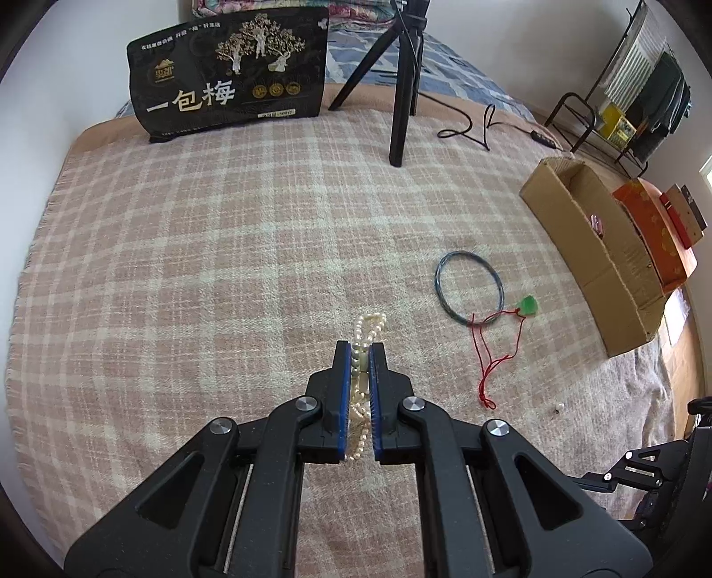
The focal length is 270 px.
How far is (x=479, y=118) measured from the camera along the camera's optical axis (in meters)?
0.389

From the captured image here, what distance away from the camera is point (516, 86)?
51.35 inches

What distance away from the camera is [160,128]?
0.750ft

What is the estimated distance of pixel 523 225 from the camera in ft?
0.896

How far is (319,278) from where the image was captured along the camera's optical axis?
0.654 ft

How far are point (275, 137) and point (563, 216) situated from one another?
341 millimetres

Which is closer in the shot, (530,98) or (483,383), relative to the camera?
(483,383)

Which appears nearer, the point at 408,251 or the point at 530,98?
the point at 408,251

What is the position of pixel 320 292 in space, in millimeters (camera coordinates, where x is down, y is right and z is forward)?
(8, -27, 195)

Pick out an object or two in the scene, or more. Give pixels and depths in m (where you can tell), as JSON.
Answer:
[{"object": "black bag", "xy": [232, 75], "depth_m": 0.216}, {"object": "red cord", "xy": [492, 364]}, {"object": "black cable", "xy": [471, 129]}, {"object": "tripod", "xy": [399, 85], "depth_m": 0.232}, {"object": "pink-and-cream plaid blanket", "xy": [186, 266], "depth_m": 0.183}, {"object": "open cardboard box", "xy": [592, 262], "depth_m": 0.221}]

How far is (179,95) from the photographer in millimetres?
206

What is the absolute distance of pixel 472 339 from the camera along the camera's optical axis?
198 mm

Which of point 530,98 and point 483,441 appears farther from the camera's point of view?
point 530,98

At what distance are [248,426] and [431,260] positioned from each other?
19.1 centimetres

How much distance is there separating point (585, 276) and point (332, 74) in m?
0.526

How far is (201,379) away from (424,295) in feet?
0.567

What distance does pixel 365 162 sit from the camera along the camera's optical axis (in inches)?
10.60

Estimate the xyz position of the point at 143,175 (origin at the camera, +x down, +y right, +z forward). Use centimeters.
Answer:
(-11.5, -23.5, 21.5)
